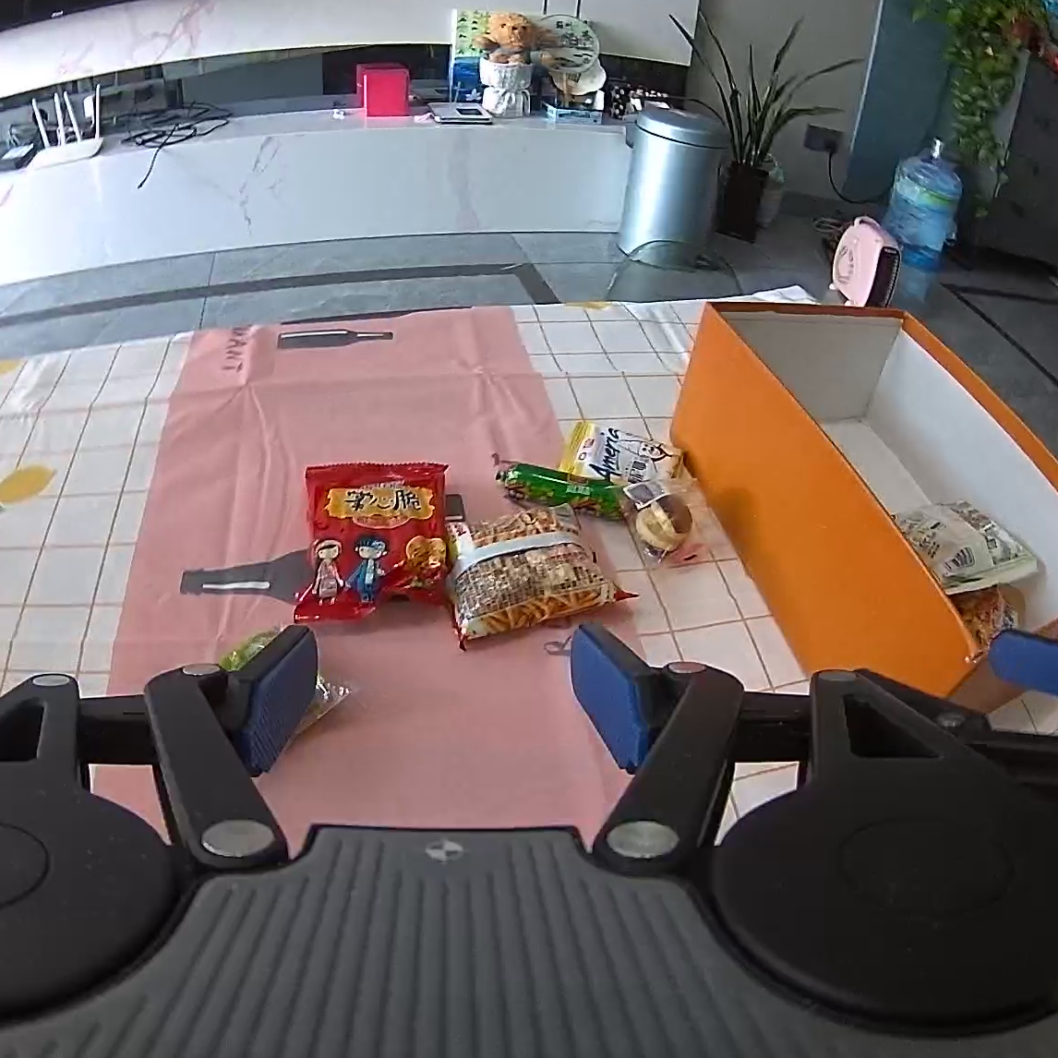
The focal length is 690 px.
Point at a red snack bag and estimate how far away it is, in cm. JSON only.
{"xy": [376, 518], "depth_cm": 39.5}
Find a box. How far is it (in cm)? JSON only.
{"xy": [817, 476], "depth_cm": 33.0}
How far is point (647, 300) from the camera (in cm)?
154.8
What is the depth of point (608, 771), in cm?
30.5
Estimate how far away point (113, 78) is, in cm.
148.5
